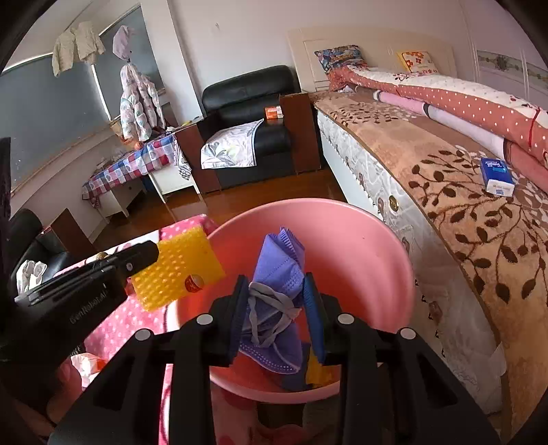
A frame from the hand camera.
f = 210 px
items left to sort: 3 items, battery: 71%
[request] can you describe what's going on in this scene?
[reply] a black gripper is holding a bunched-up purple item over a round pink tub in a bedroom. there's a bed with patterned covers on the right, and a black chair and a small cloth-covered table at the back. a few clothes are hanging on the left near the window.
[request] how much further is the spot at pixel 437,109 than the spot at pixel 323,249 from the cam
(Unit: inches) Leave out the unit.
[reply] 5
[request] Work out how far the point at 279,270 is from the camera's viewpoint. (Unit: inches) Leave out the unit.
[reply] 5
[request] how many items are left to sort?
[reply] 3 items
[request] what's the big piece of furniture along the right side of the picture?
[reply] a bed
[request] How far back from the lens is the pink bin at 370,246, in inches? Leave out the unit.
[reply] 9
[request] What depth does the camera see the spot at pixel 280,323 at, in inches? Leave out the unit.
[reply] 4
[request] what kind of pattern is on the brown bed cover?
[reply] it has dark brown flowers and leaves on a lighter brown background.
